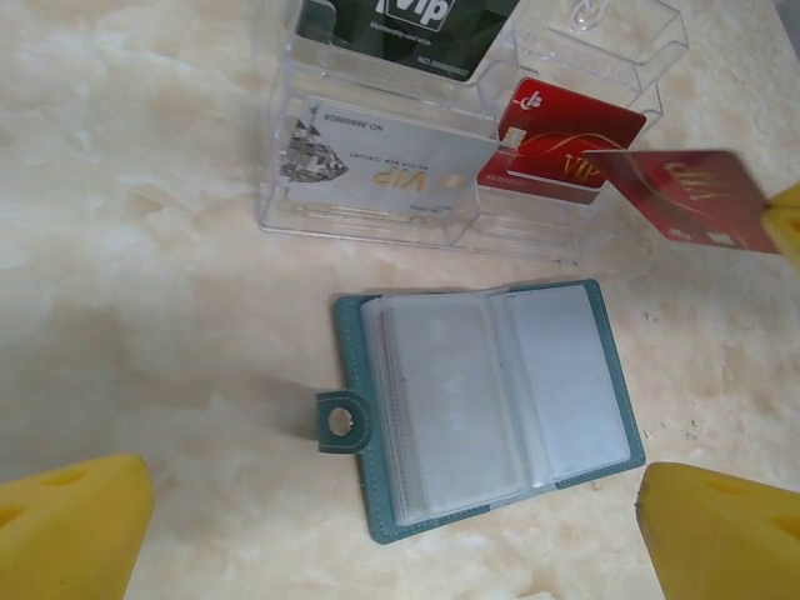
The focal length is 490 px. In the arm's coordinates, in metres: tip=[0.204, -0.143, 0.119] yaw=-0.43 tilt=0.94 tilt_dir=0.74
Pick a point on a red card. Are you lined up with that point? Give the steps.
Red card: at (551, 124)
Going straight down, the gripper lands at: (259, 491)
Offset right in the picture ≈ 0.108 m
Offset up in the picture ≈ 0.167 m
Picture right, in the arm's axes = (cos(yaw), sin(yaw)) = (cos(-0.43), sin(-0.43)) = (0.909, -0.417)
Picture up, in the arm's axes = (-sin(yaw), cos(yaw)) = (0.417, 0.909)
Move = offset right × picture right + offset up × picture up = 0.108 × (0.909, -0.417) + 0.167 × (0.417, 0.909) = (0.168, 0.107) m
Goal = tip + move = (0.204, -0.143) + (0.168, 0.107) = (0.372, -0.036) m
Distance to move = √(0.168² + 0.107²) = 0.199 m
Lined up (within 0.02 m)? 0.199 ≥ 0.02, so no
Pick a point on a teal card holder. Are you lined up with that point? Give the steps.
Teal card holder: at (365, 440)
Going straight down, the gripper lands at: (259, 491)
Offset right in the picture ≈ 0.035 m
Offset up in the picture ≈ 0.019 m
Picture right, in the arm's axes = (cos(yaw), sin(yaw)) = (cos(-0.43), sin(-0.43)) = (0.909, -0.417)
Picture up, in the arm's axes = (-sin(yaw), cos(yaw)) = (0.417, 0.909)
Move = offset right × picture right + offset up × picture up = 0.035 × (0.909, -0.417) + 0.019 × (0.417, 0.909) = (0.040, 0.003) m
Goal = tip + move = (0.204, -0.143) + (0.040, 0.003) = (0.244, -0.140) m
Distance to move = √(0.040² + 0.003²) = 0.040 m
Lined up (within 0.02 m)? 0.040 ≥ 0.02, so no
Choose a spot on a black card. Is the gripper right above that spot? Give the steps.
Black card: at (443, 38)
Going straight down, the gripper lands at: (259, 491)
Offset right in the picture ≈ 0.044 m
Offset up in the picture ≈ 0.185 m
Picture right, in the arm's axes = (cos(yaw), sin(yaw)) = (cos(-0.43), sin(-0.43)) = (0.909, -0.417)
Picture up, in the arm's axes = (-sin(yaw), cos(yaw)) = (0.417, 0.909)
Move = offset right × picture right + offset up × picture up = 0.044 × (0.909, -0.417) + 0.185 × (0.417, 0.909) = (0.117, 0.150) m
Goal = tip + move = (0.204, -0.143) + (0.117, 0.150) = (0.321, 0.007) m
Distance to move = √(0.117² + 0.150²) = 0.190 m
Lined up (within 0.02 m)? 0.190 ≥ 0.02, so no
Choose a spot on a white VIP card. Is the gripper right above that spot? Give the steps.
White VIP card: at (351, 156)
Going straight down, the gripper lands at: (259, 491)
Offset right in the picture ≈ 0.015 m
Offset up in the picture ≈ 0.131 m
Picture right, in the arm's axes = (cos(yaw), sin(yaw)) = (cos(-0.43), sin(-0.43)) = (0.909, -0.417)
Picture up, in the arm's axes = (-sin(yaw), cos(yaw)) = (0.417, 0.909)
Move = offset right × picture right + offset up × picture up = 0.015 × (0.909, -0.417) + 0.131 × (0.417, 0.909) = (0.068, 0.113) m
Goal = tip + move = (0.204, -0.143) + (0.068, 0.113) = (0.272, -0.030) m
Distance to move = √(0.068² + 0.113²) = 0.132 m
Lined up (within 0.02 m)? 0.132 ≥ 0.02, so no
